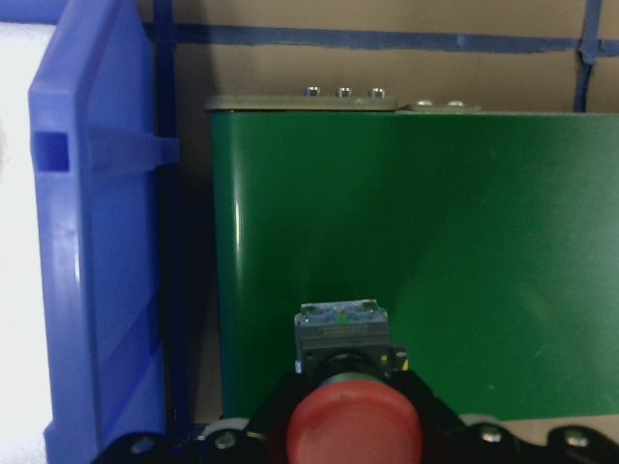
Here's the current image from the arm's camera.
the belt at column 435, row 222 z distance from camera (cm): 20
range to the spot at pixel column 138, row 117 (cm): 20
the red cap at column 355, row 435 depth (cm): 12
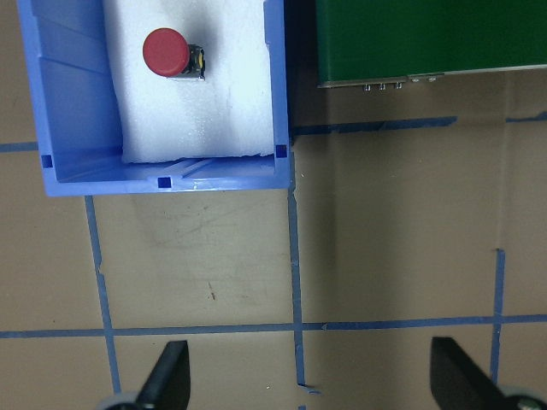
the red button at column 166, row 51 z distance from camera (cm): 33
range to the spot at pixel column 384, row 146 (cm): 44
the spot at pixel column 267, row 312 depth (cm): 49
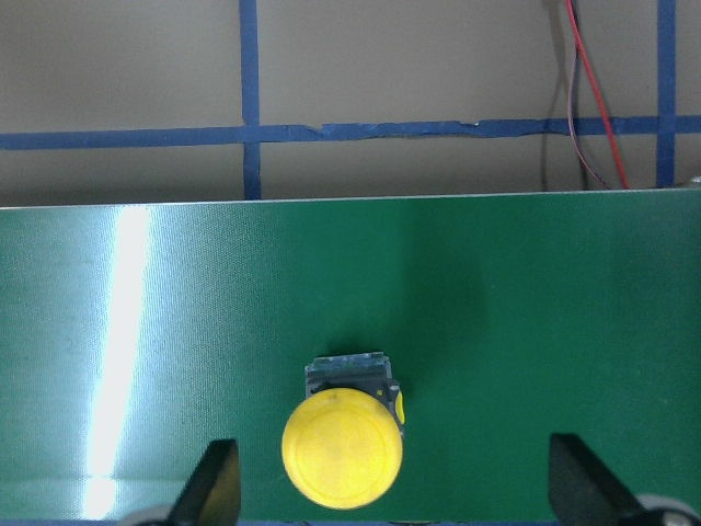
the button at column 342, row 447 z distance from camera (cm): 17
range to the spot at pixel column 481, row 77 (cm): 29
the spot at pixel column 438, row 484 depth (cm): 23
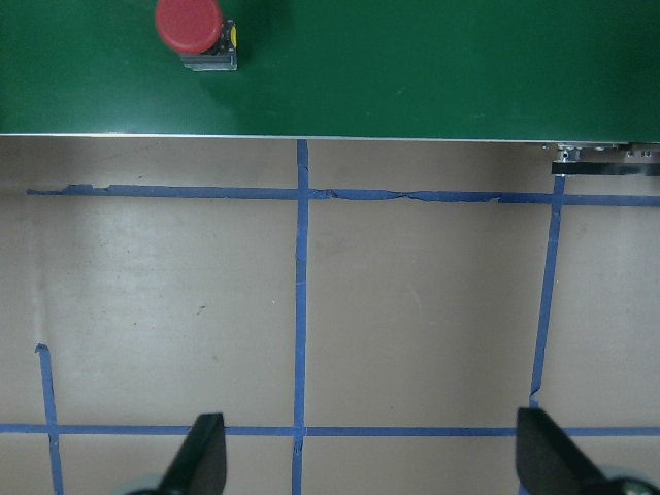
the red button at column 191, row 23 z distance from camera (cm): 29
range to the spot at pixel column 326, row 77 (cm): 35
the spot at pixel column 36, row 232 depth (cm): 44
